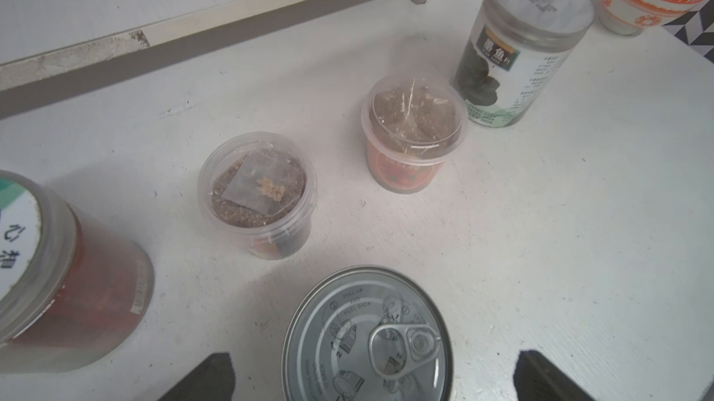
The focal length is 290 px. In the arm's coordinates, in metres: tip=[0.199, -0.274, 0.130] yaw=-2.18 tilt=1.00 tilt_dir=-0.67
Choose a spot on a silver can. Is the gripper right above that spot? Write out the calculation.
Silver can: pixel (368, 349)
Where the gripper would land: (352, 363)
Gap right in the image ≈ 0.007 m
Gap up in the image ≈ 0.006 m
Image right, in the arm's axes = (cos(yaw), sin(yaw)) = (cos(-2.18), sin(-2.18)) = (-0.572, -0.820)
Image up, in the arm's axes = (-sin(yaw), cos(yaw)) = (0.820, -0.572)
Move = gap right × image right + gap up × image up = 0.007 × (-0.572, -0.820) + 0.006 × (0.820, -0.572) = (0.001, -0.009) m
Target = tip + move = (0.199, -0.274) + (0.001, -0.009) = (0.200, -0.283) m
Length of the move = √(0.001² + (-0.009)²) = 0.009 m
Lined up (within 0.02 m)? 0.009 < 0.02, so yes
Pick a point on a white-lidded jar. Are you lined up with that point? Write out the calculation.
White-lidded jar: pixel (536, 13)
Where the gripper would land: (352, 363)
Gap right in the image ≈ 0.135 m
Gap up in the image ≈ 0.219 m
Image right, in the arm's axes = (cos(yaw), sin(yaw)) = (cos(-2.18), sin(-2.18)) = (-0.572, -0.820)
Image up, in the arm's axes = (-sin(yaw), cos(yaw)) = (0.820, -0.572)
Move = gap right × image right + gap up × image up = 0.135 × (-0.572, -0.820) + 0.219 × (0.820, -0.572) = (0.102, -0.236) m
Target = tip + move = (0.199, -0.274) + (0.102, -0.236) = (0.301, -0.510) m
Length of the move = √(0.102² + (-0.236)²) = 0.257 m
Lined up (within 0.02 m)? 0.257 ≥ 0.02, so no
